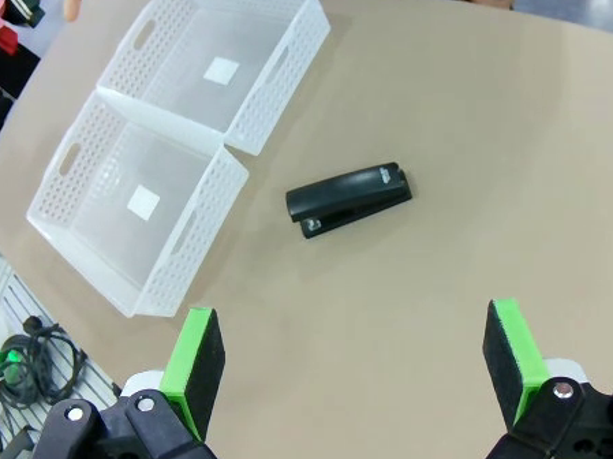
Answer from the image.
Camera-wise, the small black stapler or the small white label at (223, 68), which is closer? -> The small black stapler is closer.
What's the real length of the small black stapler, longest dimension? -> 0.115 m.
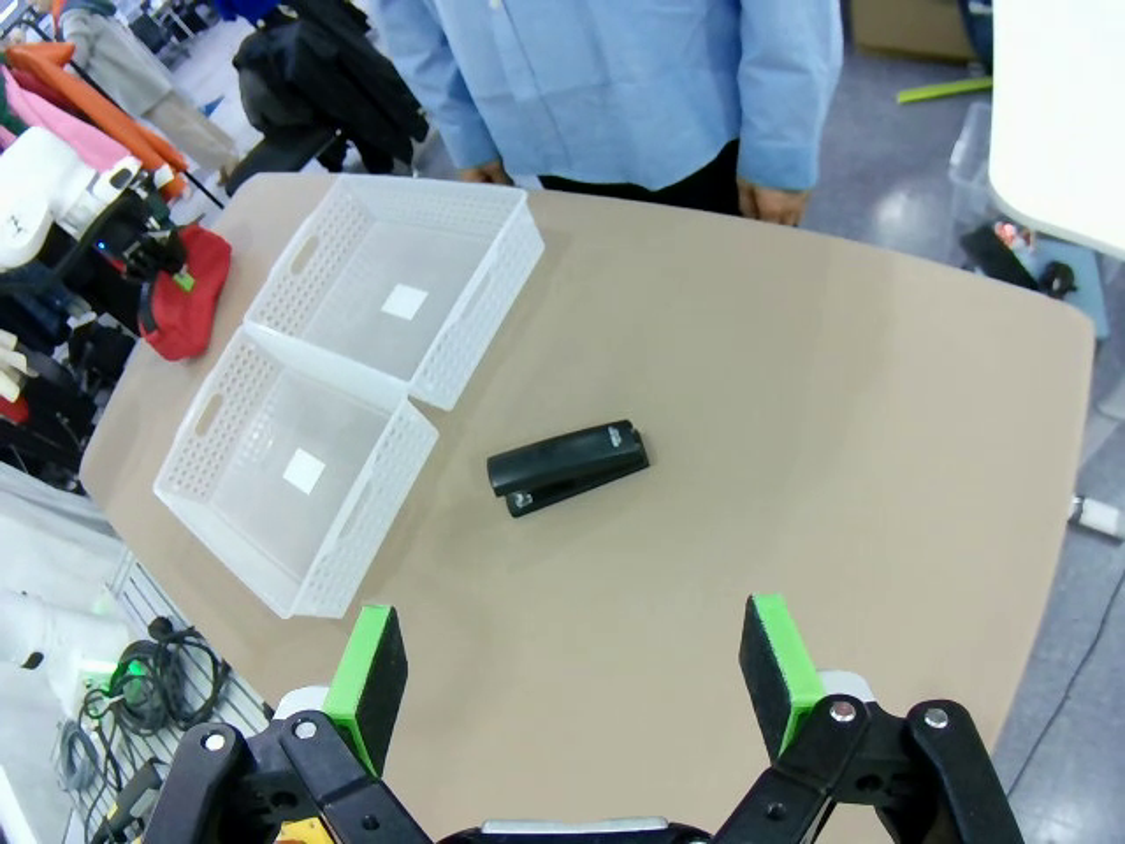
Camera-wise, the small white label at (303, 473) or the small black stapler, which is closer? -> The small black stapler is closer.
